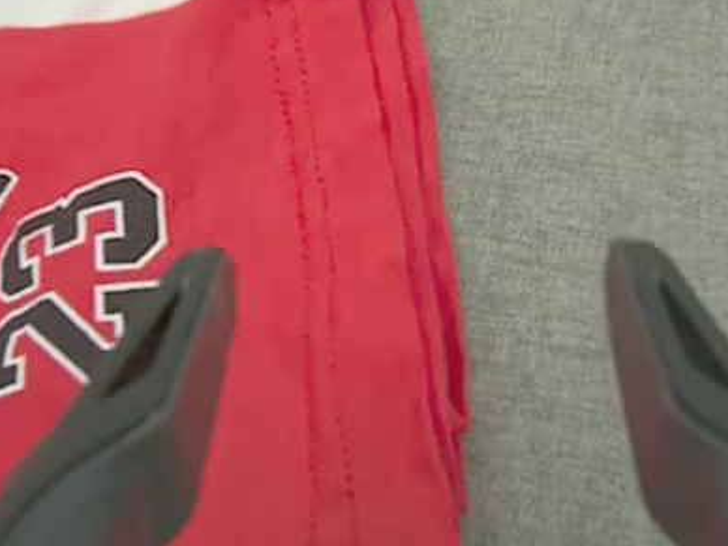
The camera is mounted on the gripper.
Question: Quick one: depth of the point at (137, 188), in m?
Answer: 0.160

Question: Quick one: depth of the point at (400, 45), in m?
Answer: 0.172

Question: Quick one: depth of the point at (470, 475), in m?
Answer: 0.140

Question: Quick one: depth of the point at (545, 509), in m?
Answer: 0.137

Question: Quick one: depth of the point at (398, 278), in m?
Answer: 0.142

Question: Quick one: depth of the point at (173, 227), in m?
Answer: 0.154

